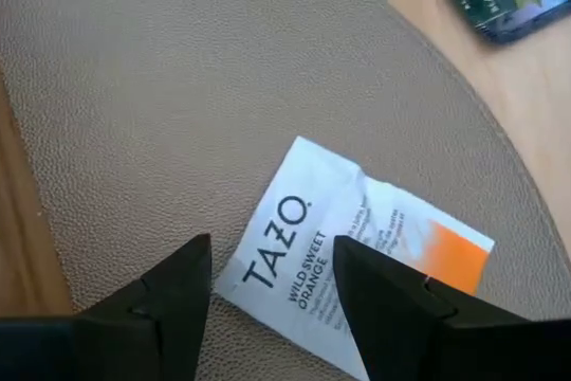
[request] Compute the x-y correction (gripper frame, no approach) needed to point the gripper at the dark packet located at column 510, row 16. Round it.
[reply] 11 cm to the right, then 8 cm up
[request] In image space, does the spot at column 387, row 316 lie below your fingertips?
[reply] yes
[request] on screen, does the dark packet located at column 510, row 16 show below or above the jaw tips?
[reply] above
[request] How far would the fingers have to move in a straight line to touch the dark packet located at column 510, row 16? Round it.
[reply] approx. 15 cm
